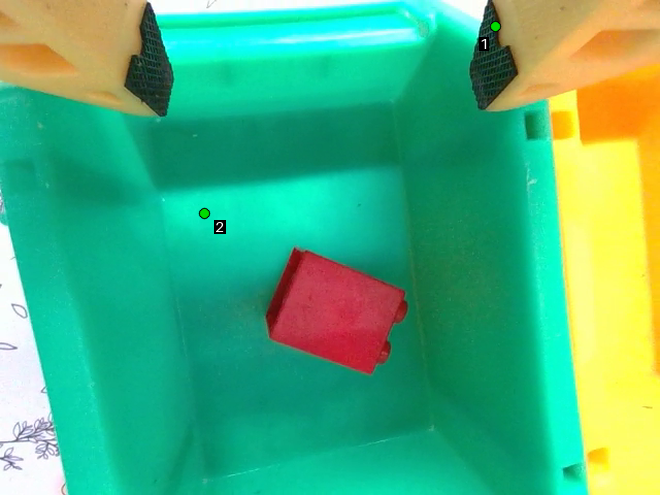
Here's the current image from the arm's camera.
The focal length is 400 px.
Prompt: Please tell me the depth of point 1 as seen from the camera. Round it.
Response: 8 centimetres

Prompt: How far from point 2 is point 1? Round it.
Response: 12 centimetres

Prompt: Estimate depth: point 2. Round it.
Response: 16 centimetres

